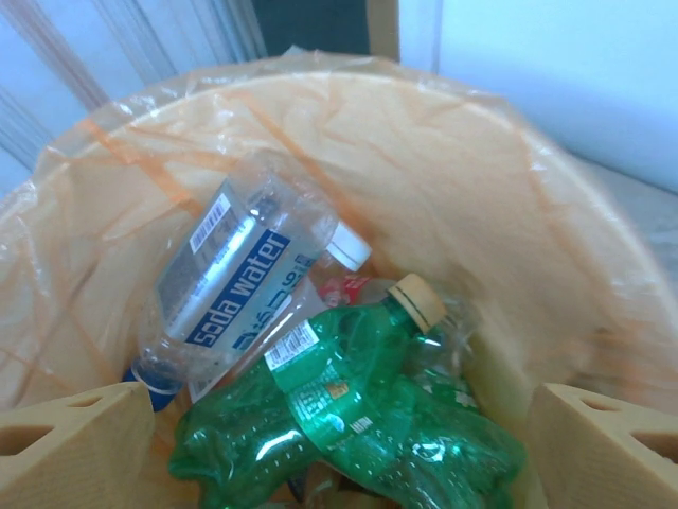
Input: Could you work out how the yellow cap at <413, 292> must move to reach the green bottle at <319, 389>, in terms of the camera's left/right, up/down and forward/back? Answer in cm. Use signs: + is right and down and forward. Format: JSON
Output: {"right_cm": -4.9, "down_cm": 4.6, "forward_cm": -1.5}
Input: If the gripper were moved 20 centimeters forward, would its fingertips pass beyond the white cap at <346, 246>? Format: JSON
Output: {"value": true}
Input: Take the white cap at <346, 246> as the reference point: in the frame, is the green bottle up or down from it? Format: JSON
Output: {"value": "down"}
